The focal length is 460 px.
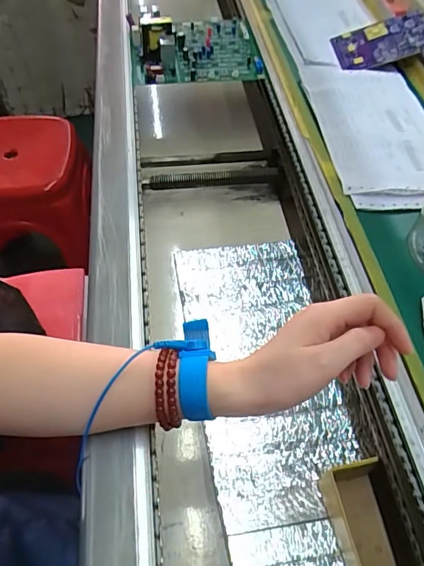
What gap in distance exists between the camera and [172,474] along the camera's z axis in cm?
42.1

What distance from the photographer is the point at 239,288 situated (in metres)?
0.547

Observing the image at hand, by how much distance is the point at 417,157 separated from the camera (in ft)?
1.725

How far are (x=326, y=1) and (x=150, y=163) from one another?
42.2 cm

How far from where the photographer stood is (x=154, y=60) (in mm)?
679

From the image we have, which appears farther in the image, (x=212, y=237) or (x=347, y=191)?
(x=212, y=237)

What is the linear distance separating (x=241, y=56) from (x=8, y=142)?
641 millimetres

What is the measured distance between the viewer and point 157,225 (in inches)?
24.26

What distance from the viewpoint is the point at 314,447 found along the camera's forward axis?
0.431m

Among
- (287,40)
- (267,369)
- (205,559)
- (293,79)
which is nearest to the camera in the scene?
(267,369)

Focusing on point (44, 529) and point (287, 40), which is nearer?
point (44, 529)

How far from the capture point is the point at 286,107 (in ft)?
1.970

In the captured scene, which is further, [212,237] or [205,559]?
[212,237]

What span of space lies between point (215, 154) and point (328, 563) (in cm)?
51.3

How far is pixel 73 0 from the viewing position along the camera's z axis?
5.454 ft

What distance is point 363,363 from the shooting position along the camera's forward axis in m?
0.314

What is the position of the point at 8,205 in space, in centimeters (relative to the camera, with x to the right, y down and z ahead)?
(-43.5, -16.3, 97.4)

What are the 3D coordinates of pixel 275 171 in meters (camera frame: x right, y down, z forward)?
(0.087, -0.153, 0.647)

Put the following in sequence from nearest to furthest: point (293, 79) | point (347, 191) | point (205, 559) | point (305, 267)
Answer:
point (205, 559) < point (347, 191) < point (305, 267) < point (293, 79)

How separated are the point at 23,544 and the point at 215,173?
490 mm

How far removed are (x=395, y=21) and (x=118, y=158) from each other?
45.7 centimetres

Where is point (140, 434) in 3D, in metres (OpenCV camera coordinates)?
(-0.053, 0.112, 0.331)

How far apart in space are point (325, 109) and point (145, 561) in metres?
0.523
